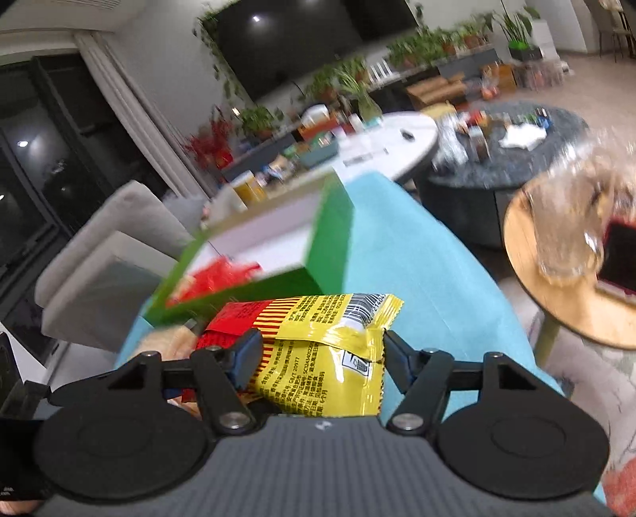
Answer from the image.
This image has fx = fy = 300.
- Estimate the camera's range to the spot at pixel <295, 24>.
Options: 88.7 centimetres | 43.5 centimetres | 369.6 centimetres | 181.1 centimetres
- 181.1 centimetres
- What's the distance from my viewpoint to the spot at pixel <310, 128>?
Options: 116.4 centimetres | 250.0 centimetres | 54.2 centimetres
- 116.4 centimetres
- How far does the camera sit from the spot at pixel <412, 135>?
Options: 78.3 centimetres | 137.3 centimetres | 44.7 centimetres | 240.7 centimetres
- 78.3 centimetres
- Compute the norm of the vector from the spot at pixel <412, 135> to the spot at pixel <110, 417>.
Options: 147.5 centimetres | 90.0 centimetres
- 90.0 centimetres
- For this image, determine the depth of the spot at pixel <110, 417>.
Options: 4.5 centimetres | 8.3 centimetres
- 4.5 centimetres
